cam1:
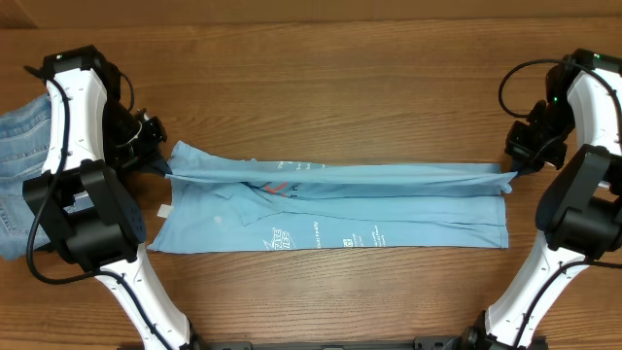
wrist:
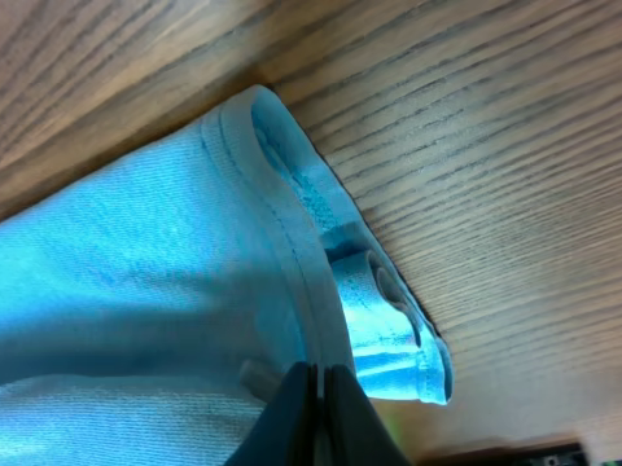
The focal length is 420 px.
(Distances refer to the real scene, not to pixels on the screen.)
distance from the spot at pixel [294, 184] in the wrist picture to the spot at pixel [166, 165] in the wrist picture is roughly 4.0 centimetres
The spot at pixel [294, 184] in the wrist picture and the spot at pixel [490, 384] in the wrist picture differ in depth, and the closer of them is the spot at pixel [294, 184] in the wrist picture.
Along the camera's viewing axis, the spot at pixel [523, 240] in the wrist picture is 16.0 centimetres out.
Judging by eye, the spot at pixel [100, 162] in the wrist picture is 13.9 centimetres from the camera.
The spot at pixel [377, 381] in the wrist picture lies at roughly 19.9 centimetres from the camera.
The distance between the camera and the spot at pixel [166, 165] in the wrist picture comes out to 13.1 centimetres.
